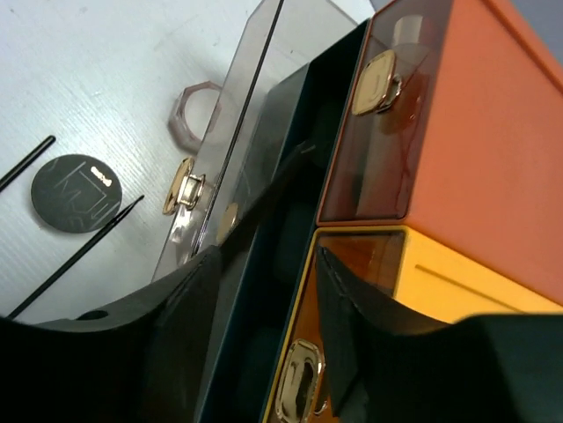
> Does the compact appear somewhere other than right of the photo's centre?
yes
> Is the strip of image to the left of the compact narrower than the strip to its right?
yes
